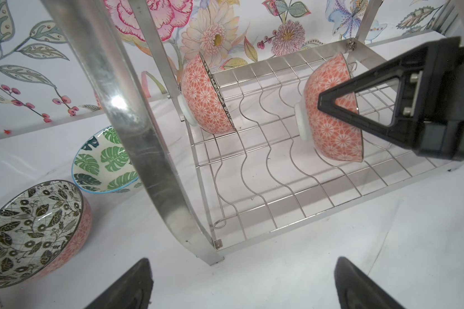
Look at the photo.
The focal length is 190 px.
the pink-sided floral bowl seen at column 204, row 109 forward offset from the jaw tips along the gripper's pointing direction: 18.5 cm
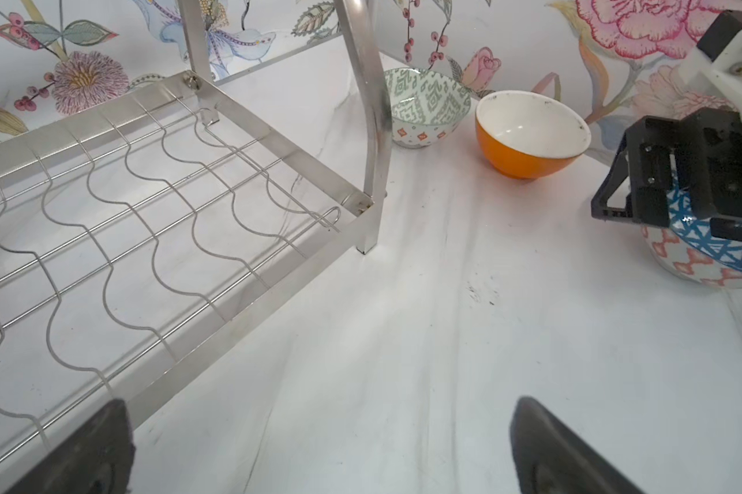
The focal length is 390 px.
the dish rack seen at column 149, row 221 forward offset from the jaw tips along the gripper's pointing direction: 26.7 cm
